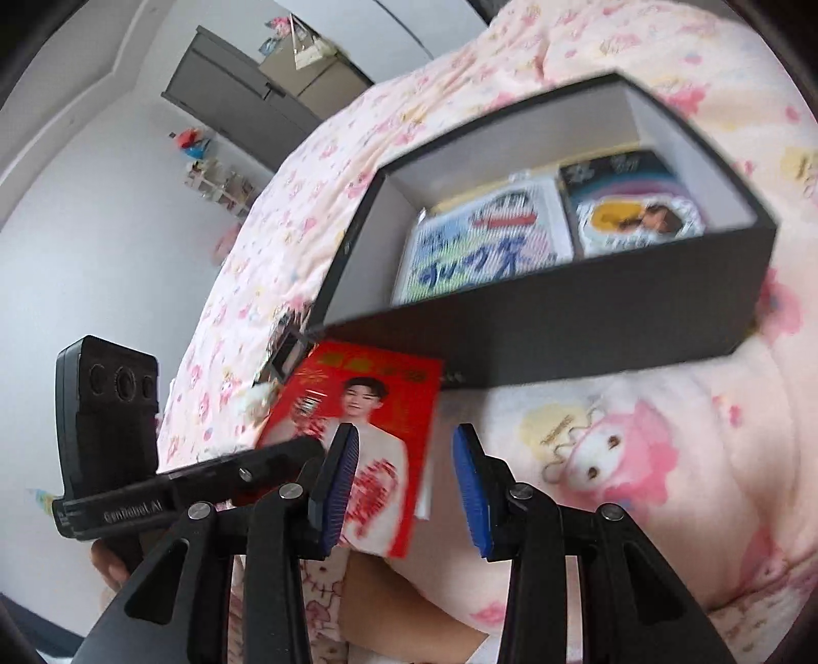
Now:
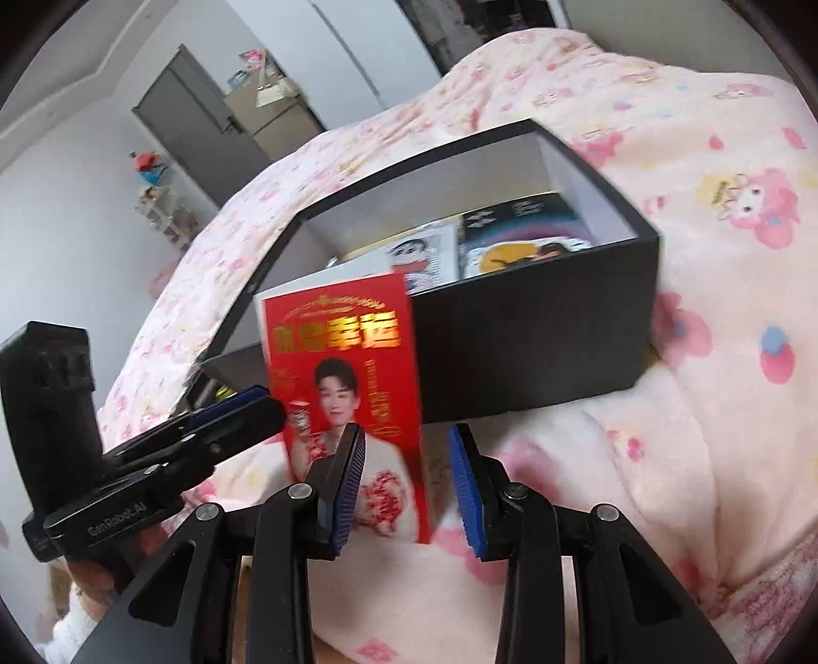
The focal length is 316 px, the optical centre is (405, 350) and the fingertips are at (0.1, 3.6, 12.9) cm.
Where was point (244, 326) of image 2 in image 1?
[343, 290]
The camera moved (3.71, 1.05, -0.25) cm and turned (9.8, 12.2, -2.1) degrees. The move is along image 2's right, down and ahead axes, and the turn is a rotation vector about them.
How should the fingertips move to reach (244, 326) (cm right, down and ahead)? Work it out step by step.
In image 1: (343, 290)
Lens distortion: too large to triangulate
Estimated depth ~ 25.8 cm
Right of the camera ~ -14.5 cm
Down from the camera ~ -2.2 cm
From the fingertips = (right, down, depth) - fingertips = (-14.5, -2.2, 25.8) - (0.1, 3.6, 12.9) = (-14.6, -5.8, 12.9) cm
Between the fingers? no
